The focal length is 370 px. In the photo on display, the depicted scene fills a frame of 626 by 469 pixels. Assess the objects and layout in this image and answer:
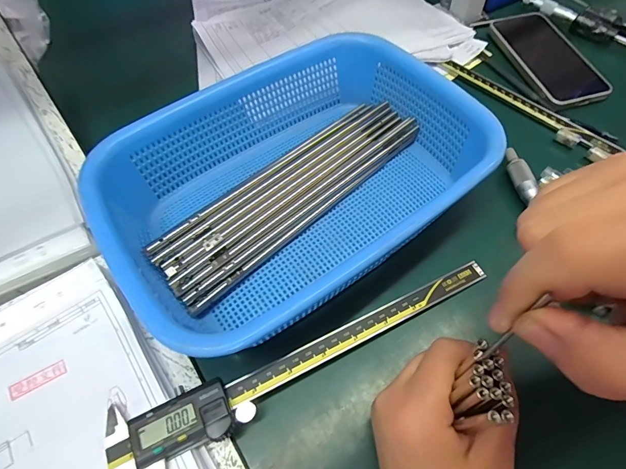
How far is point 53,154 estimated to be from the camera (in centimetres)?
36.7

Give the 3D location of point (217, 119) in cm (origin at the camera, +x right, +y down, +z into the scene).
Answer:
(-9.0, -11.0, 36.1)

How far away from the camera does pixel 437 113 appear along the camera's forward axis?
1.067 feet

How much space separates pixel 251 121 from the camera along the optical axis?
386 millimetres

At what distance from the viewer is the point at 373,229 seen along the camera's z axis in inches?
13.45

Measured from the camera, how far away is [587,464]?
0.768ft

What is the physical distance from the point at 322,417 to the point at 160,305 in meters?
0.13

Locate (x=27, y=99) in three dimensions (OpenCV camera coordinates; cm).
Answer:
(-27.3, -13.0, 37.7)

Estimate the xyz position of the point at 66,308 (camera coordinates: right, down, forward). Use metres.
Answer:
(-0.178, 0.054, 0.282)

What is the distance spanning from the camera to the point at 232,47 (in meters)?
0.46

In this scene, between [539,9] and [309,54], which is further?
[539,9]

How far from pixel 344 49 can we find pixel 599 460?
379 mm

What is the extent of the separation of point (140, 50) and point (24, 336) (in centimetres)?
56.9

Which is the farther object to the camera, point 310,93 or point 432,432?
point 310,93

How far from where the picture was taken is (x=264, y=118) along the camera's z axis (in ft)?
1.28

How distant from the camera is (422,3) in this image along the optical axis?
1.581 feet

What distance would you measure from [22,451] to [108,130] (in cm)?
49.9

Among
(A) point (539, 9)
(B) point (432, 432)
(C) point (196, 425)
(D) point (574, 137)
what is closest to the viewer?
(B) point (432, 432)

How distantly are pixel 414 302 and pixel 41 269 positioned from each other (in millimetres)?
285

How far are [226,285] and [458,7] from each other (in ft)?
1.46

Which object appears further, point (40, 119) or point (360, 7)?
point (360, 7)

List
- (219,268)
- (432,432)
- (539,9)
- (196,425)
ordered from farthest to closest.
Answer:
(539,9) > (219,268) > (196,425) > (432,432)

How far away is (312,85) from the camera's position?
379mm
